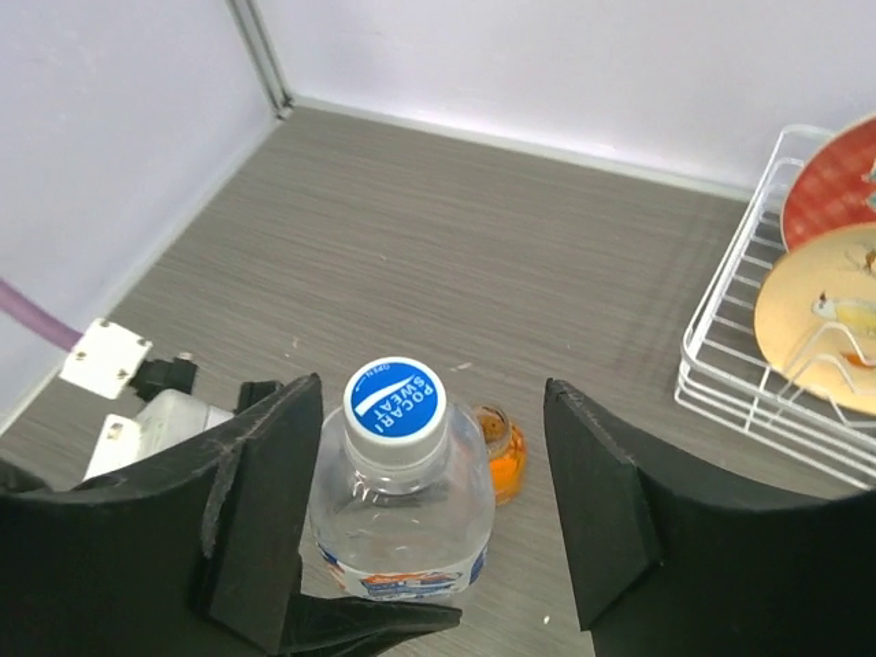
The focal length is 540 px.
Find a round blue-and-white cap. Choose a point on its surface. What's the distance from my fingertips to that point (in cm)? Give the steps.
Where the fingertips would meet: at (429, 392), depth ~ 14.9 cm
Round blue-and-white cap: at (393, 397), depth ~ 15.0 cm
Forward = object depth - fingertip depth = 15.0 - 14.9 = 0.1 cm
Right of the fingertips ~ -1.0 cm
Down from the fingertips ~ 0.2 cm
Straight-line distance = sqrt(forward**2 + right**2 + down**2) = sqrt(0.1**2 + (-1.0)**2 + 0.2**2) = 1.0 cm
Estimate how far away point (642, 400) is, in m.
0.51
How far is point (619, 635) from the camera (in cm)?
8.7
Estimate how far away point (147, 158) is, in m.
0.70
